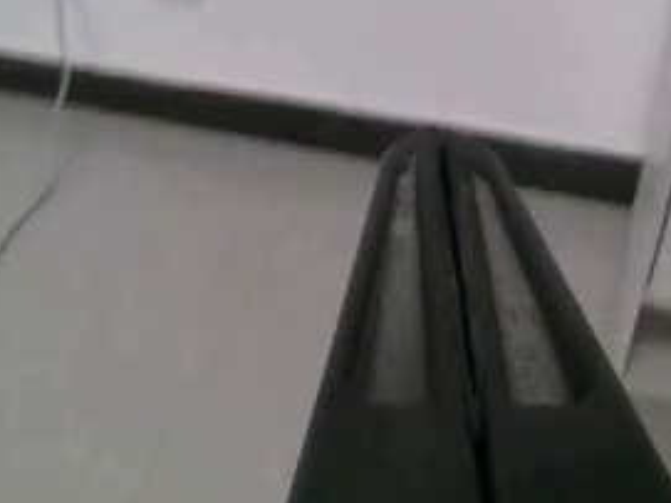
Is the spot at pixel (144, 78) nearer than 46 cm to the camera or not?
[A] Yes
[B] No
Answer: [B]
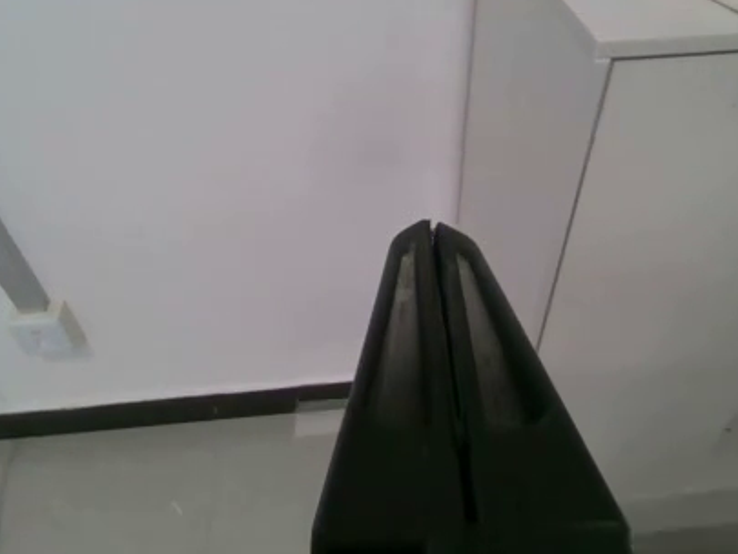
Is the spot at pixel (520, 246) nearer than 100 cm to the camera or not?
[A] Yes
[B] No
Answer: [A]
